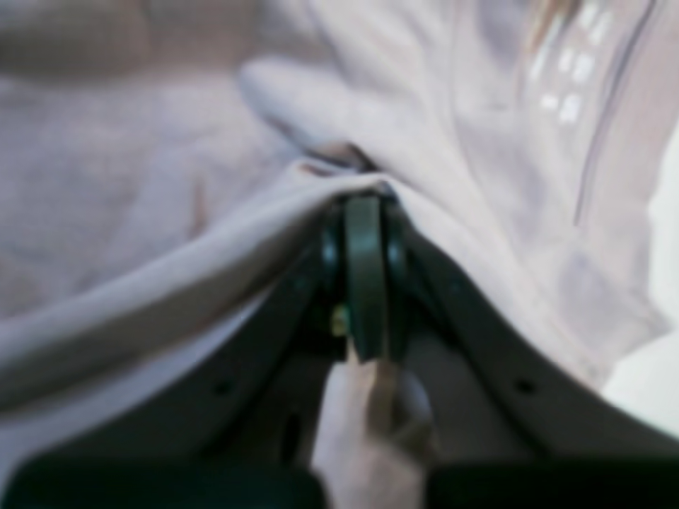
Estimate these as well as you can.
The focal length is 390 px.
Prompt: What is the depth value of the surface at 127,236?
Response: about 4.3 inches

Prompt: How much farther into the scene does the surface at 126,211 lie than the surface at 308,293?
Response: about 1.0 inches

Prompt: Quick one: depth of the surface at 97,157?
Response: about 4.3 inches

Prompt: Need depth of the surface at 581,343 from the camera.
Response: about 5.3 inches

